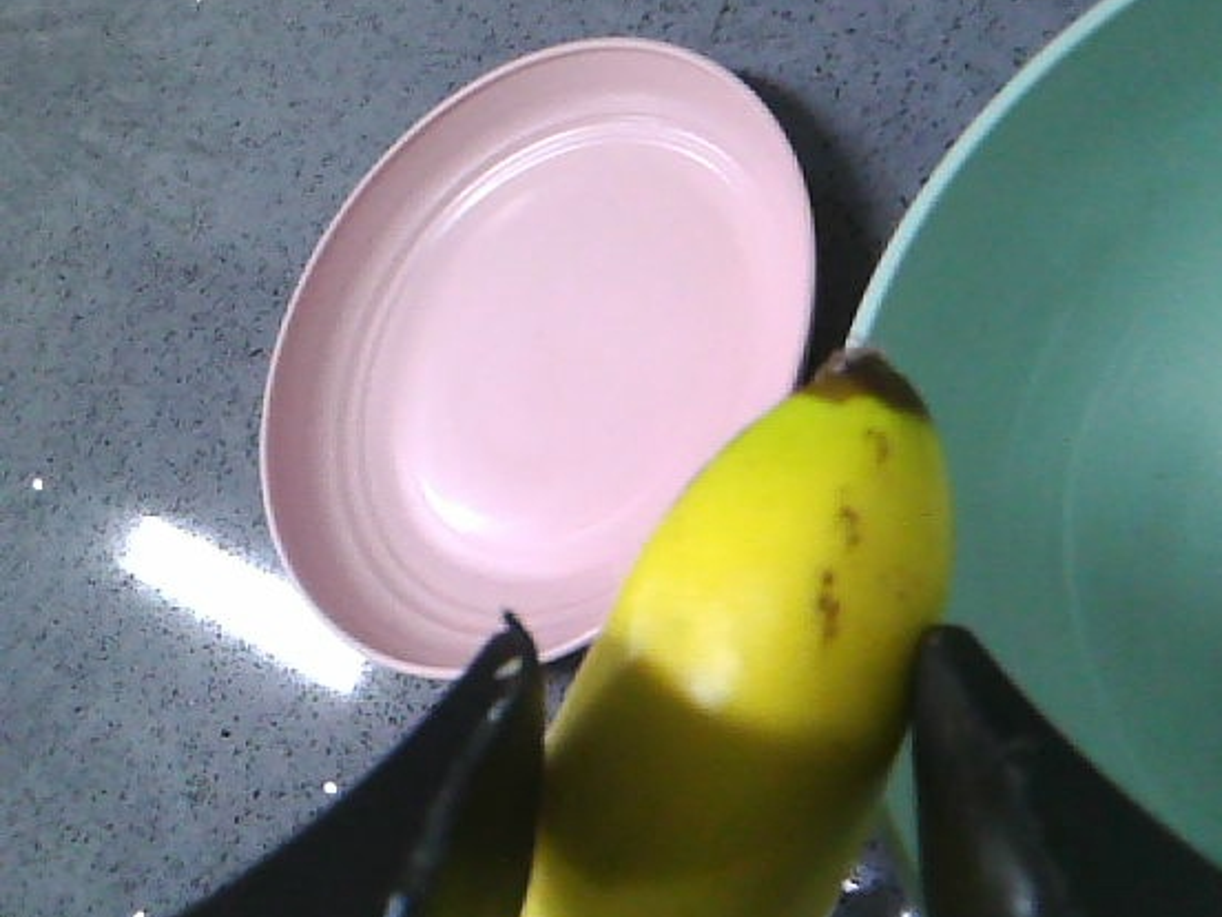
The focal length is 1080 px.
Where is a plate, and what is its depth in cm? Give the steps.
Location: (554, 302)
Opposite edges: (319, 608), (737, 81)
Apparent size = √((737 - 319)² + (608 - 81)²) = 673 px
True size ≈ 19.5 cm
Depth = focal length × true size / apparent size = 1080 × 19.5 / 673 = 31.3 cm
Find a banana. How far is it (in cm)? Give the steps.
Location: (725, 734)
Opposite edges: (604, 629), (902, 733)
Apparent size = √((902 - 604)² + (733 - 629)²) = 316 px
True size ≈ 3.2 cm
Depth = focal length × true size / apparent size = 1080 × 3.2 / 316 = 10.9 cm
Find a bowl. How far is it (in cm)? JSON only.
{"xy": [1143, 293], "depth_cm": 21.6}
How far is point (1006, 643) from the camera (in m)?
0.197
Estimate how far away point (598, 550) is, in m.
0.304
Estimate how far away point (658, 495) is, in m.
0.301
